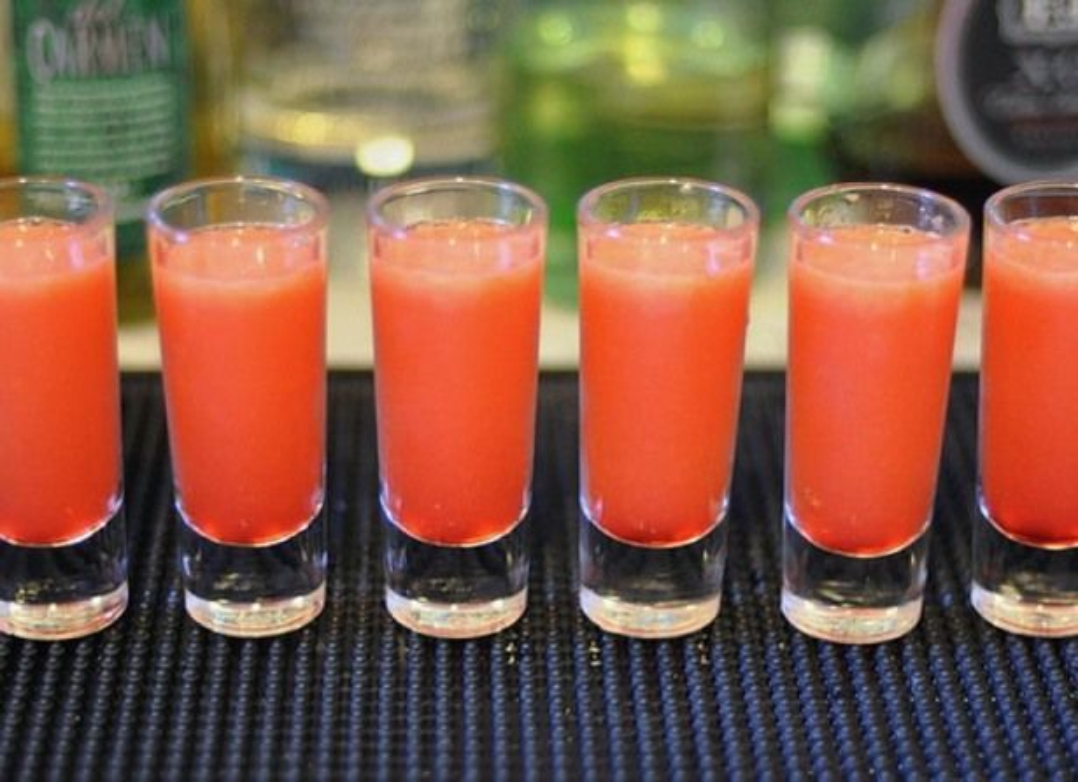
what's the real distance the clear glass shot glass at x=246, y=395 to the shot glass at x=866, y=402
0.139 m.

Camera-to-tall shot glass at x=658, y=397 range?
0.691 m.

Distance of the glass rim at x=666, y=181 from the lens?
0.707 m.

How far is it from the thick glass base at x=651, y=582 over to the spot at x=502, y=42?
0.222 m.

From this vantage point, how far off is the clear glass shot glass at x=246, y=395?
0.691 m.

